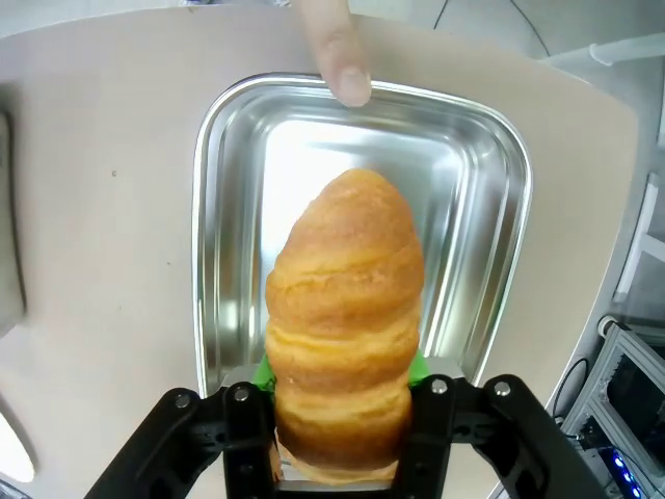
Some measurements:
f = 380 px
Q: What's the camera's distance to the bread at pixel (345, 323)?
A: That's 9.4 centimeters.
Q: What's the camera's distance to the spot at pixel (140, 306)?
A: That's 21.0 centimeters.
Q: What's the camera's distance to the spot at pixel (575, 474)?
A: That's 6.3 centimeters.
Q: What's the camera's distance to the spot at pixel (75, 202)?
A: That's 19.1 centimeters.
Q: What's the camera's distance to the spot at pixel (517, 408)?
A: That's 8.8 centimeters.
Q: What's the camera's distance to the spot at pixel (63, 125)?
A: That's 17.6 centimeters.
